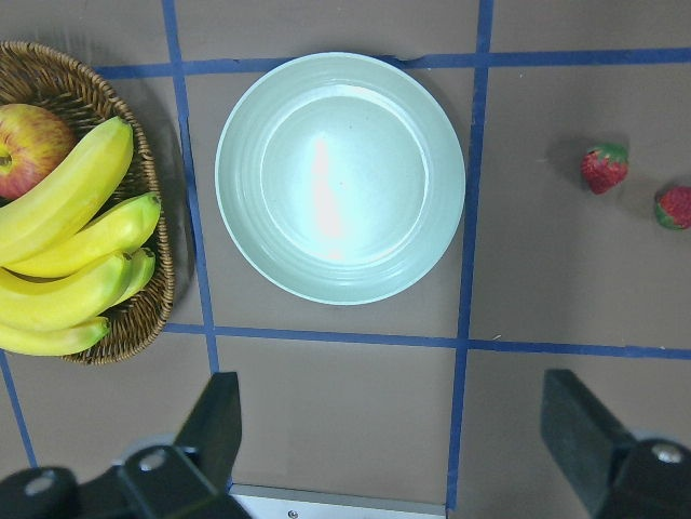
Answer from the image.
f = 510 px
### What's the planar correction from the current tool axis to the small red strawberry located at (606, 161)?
Right: 16.2 centimeters; up: 6.4 centimeters.

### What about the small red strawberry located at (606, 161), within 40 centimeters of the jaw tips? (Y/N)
Y.

